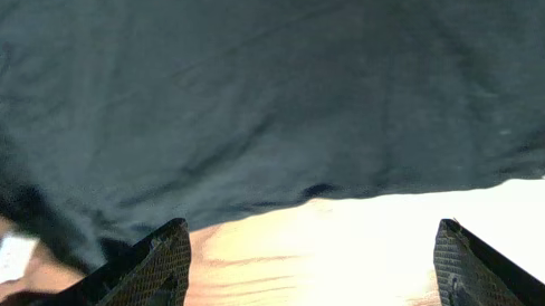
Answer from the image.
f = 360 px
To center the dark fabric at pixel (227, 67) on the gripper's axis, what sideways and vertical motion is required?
left by 51mm, up by 8mm

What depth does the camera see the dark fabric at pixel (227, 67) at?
215mm

